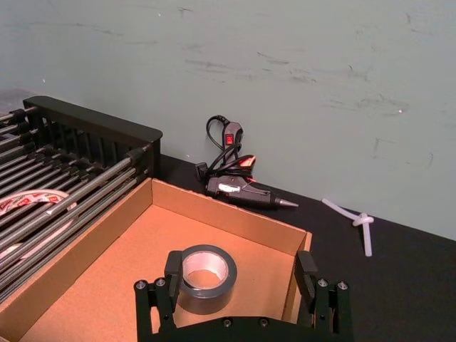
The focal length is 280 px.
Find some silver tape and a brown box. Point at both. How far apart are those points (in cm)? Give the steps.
Silver tape: pixel (203, 301), depth ~ 23.4 cm
Brown box: pixel (75, 299), depth ~ 24.5 cm
Gap across the image ~ 11.5 cm
Depth gap = 24.5 - 23.4 = 1.1 cm
Straight-line distance = sqrt(gap across the image**2 + depth gap**2) = sqrt(11.5**2 + 1.1**2) = 11.6 cm
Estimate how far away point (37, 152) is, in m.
0.408
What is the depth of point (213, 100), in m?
0.390
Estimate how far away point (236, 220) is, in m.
0.323
